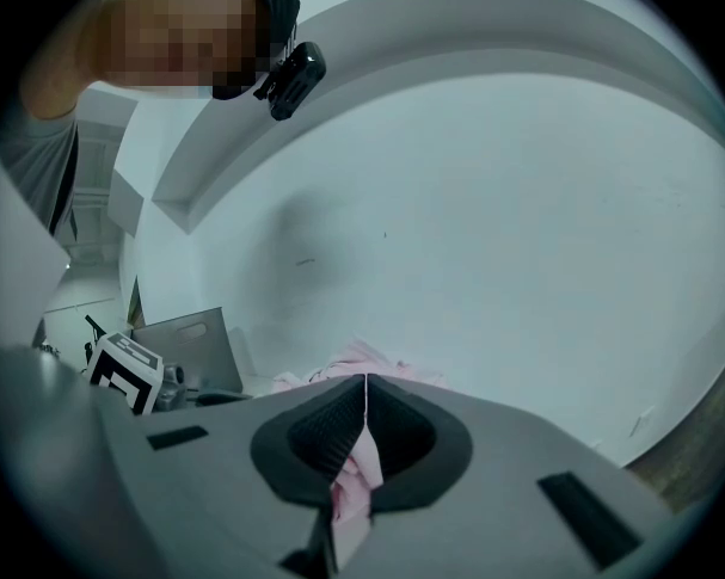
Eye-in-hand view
For this photo, is the spot at [270, 203] or the spot at [446, 270] closer to the camera?
Answer: spot at [446, 270]
For this photo, is the spot at [374, 343] or the spot at [441, 310] closer to the camera?
Answer: spot at [441, 310]
For this photo, is the spot at [313, 399] or the spot at [354, 248] closer to the camera?
Answer: spot at [313, 399]
Is the spot at [387, 217] at less than 50 cm from the camera? (Y/N)
Answer: Y
Determine the distance from the spot at [354, 248] to the spot at [441, 310]. (Unit: cm) A rough figure will do. Digits only.
Answer: 21
